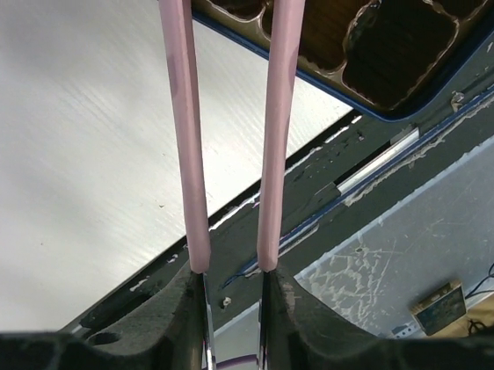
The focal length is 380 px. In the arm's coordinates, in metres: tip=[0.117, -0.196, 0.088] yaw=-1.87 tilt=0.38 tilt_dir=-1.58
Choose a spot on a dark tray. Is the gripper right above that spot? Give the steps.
Dark tray: pixel (385, 50)
Going straight down, the gripper lands at: (179, 146)
Gap right in the picture: about 0.082 m
Gap up in the picture: about 0.057 m
Picture right, in the arm's axes = (cos(yaw), sin(yaw)) = (cos(-1.87), sin(-1.87)) = (-0.295, -0.956)
Picture up, in the arm's axes = (-sin(yaw), cos(yaw)) = (0.956, -0.295)
Move = gap right * picture right + gap up * picture up = 0.082 * (-0.295, -0.956) + 0.057 * (0.956, -0.295) = (0.030, -0.095) m
Goal = tip + move = (0.117, -0.196) + (0.030, -0.095) = (0.147, -0.291) m
Length of the move = sqrt(0.030^2 + (-0.095)^2) = 0.100 m
Lined up (within 0.02 m)? 0.100 >= 0.02, so no
